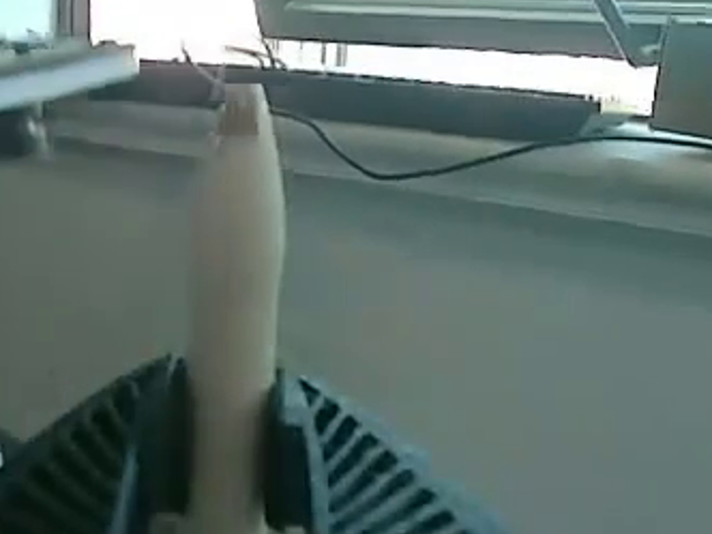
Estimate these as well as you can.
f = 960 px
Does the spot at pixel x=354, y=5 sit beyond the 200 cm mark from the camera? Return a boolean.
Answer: false
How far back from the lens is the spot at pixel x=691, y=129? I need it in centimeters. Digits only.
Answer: 42.1
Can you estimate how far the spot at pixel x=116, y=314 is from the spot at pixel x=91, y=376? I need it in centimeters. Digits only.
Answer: 5.5
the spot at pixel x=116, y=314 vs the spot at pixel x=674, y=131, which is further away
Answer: spot at pixel x=116, y=314
